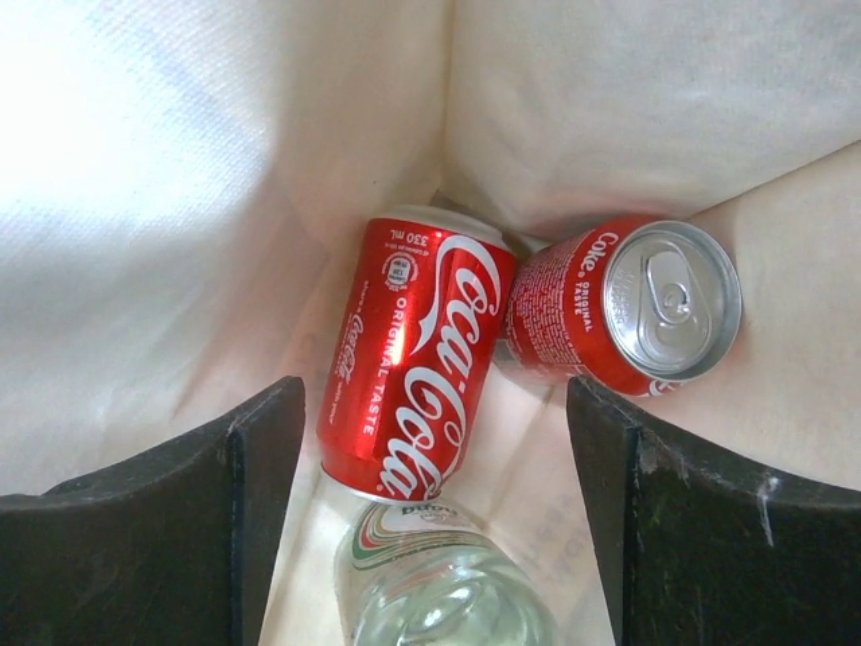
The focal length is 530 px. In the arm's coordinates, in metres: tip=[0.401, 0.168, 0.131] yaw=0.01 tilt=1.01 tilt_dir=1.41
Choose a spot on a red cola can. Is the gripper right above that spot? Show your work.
Red cola can: at (417, 357)
Going straight down, the gripper lands at: (399, 385)
Gap right in the image ≈ 0.006 m
Gap up in the image ≈ 0.011 m
Image right, in the arm's axes = (cos(yaw), sin(yaw)) = (cos(0.01), sin(0.01)) = (1.000, 0.010)
Image up, in the arm's axes = (-sin(yaw), cos(yaw)) = (-0.010, 1.000)
Move = gap right · image right + gap up · image up = 0.006 · (1.000, 0.010) + 0.011 · (-0.010, 1.000) = (0.006, 0.011) m
Goal = tip + move = (0.401, 0.168) + (0.006, 0.011) = (0.407, 0.179) m
Length of the move = √(0.006² + 0.011²) = 0.013 m
Lined up (within 0.02 m)? 0.013 < 0.02, so yes
